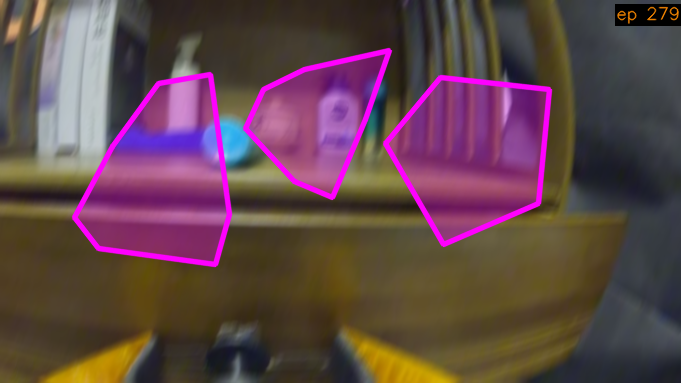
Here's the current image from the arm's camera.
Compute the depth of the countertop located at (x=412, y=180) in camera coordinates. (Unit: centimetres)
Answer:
22.3 centimeters
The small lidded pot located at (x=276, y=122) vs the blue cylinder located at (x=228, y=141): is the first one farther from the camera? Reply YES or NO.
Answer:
YES
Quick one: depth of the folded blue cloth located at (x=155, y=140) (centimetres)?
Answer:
35.3 centimeters
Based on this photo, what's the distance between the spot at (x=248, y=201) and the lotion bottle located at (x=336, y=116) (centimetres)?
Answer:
35.7 centimeters
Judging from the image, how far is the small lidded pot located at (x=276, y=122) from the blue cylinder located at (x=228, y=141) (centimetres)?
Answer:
25.2 centimeters
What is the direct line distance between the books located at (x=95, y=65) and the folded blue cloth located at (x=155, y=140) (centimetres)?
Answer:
13.2 centimeters
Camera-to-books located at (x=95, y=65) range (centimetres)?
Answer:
29.7 centimeters
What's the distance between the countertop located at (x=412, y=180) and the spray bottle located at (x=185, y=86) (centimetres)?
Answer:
37.1 centimeters
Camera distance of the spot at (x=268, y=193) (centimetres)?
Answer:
18.6 centimeters
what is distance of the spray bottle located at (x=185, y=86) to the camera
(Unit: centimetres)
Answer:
43.4 centimeters
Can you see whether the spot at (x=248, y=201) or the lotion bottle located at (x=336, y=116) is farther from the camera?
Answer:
the lotion bottle located at (x=336, y=116)
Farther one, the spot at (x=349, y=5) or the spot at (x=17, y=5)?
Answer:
the spot at (x=349, y=5)
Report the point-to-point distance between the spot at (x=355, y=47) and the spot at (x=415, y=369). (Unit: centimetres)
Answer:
54.6 centimeters
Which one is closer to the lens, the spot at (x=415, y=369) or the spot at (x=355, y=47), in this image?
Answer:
the spot at (x=415, y=369)
